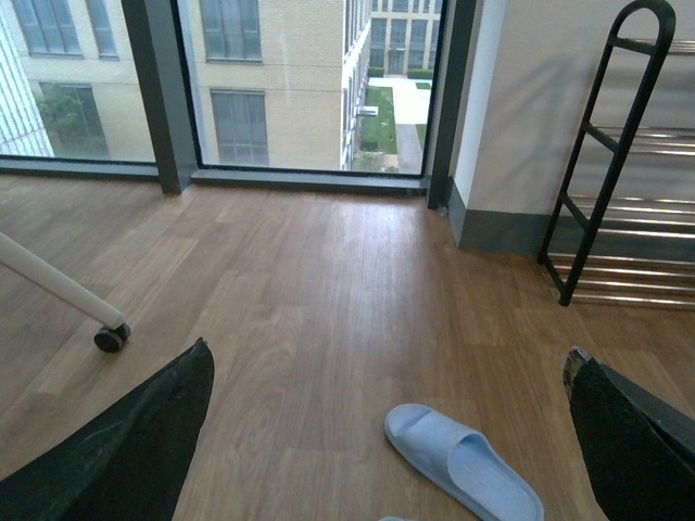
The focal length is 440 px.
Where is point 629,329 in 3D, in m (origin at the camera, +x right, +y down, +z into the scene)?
(0.565, 0.126, 0.860)

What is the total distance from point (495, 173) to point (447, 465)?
744mm

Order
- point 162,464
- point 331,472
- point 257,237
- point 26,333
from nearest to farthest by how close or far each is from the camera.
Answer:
point 162,464, point 331,472, point 26,333, point 257,237

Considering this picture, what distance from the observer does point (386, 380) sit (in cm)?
74.0

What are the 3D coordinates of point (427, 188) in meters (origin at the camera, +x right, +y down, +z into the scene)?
(0.264, -0.257, 1.425)

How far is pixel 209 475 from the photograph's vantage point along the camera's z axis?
59.5 centimetres

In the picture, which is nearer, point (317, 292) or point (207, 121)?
point (317, 292)

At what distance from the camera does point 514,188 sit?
1.090 meters

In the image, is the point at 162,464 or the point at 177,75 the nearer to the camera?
the point at 162,464

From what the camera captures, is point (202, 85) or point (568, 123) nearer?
point (568, 123)

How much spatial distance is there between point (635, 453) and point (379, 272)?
94.5 centimetres

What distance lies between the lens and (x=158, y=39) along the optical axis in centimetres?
130.0

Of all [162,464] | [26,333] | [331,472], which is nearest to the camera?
[162,464]

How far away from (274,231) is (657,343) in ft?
3.012

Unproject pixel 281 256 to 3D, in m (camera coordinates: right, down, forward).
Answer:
(-0.163, -0.025, 1.087)

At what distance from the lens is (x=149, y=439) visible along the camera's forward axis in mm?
74

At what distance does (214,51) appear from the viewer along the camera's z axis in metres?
1.458

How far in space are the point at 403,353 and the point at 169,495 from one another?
734mm

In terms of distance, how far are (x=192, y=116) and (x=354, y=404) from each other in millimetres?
1283

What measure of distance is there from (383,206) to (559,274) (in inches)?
21.42

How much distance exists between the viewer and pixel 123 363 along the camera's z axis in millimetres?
773

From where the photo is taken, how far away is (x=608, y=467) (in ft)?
0.271

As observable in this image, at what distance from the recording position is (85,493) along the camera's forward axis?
0.060 meters
